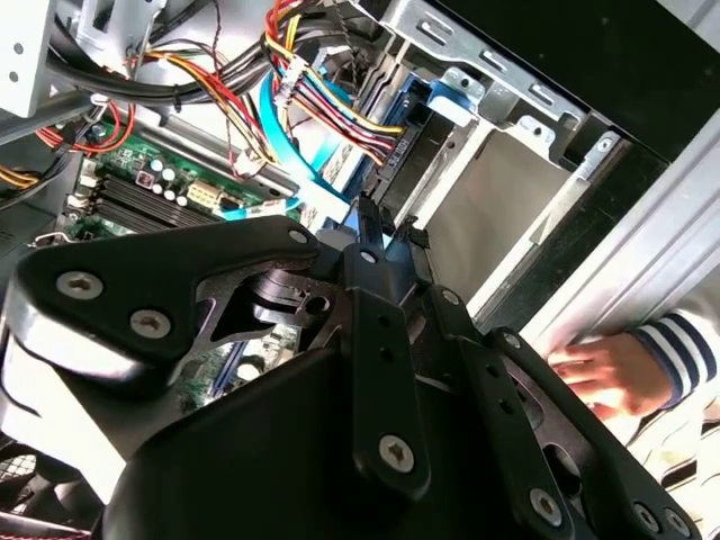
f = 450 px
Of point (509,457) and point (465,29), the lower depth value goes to point (509,457).
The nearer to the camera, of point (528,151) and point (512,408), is point (512,408).
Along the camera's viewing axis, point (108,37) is twenty-four centimetres out.
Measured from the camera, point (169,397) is seven centimetres away.
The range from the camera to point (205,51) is twenty-eight centimetres.
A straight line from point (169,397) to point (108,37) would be twenty-five centimetres long.
